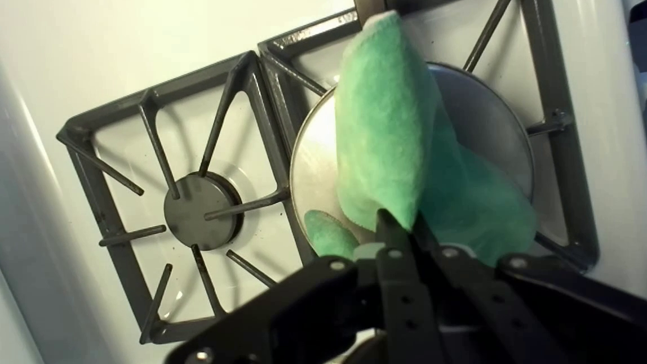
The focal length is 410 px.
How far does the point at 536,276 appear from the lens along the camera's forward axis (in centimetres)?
11.3

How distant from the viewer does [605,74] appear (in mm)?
304

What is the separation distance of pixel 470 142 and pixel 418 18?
0.146 metres

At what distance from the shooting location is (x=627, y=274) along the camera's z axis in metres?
0.332

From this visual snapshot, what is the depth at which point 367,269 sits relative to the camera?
12.8 cm

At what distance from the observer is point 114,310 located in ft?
1.599

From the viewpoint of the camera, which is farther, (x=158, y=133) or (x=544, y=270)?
(x=158, y=133)

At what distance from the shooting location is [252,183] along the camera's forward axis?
0.429m

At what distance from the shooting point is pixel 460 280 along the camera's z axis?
0.109m

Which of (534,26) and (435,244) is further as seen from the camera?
(534,26)

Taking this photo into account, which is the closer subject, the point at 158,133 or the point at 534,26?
the point at 534,26

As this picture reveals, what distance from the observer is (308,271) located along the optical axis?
117 mm

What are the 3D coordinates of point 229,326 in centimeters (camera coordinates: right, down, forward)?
(-2.2, 3.3, 9.5)

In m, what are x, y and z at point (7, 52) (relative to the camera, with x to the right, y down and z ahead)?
(-0.327, -0.134, 0.433)

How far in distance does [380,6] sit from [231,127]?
210mm

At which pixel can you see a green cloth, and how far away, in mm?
[381, 115], 149 mm

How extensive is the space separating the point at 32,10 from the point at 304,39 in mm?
285

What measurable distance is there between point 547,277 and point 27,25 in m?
0.511
